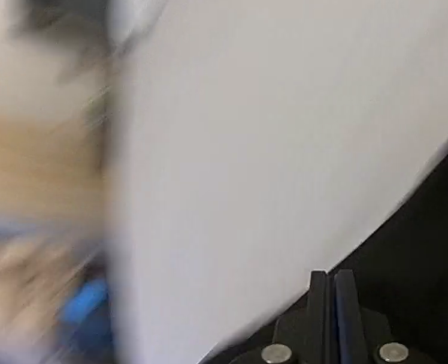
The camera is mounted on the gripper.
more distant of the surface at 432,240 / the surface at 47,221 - The surface at 47,221.
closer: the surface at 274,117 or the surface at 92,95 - The surface at 274,117.
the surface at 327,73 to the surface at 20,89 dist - 218.3 cm.
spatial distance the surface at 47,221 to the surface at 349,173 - 171.9 cm.
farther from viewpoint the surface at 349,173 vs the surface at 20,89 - The surface at 20,89.
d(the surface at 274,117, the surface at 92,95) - 201.1 cm.
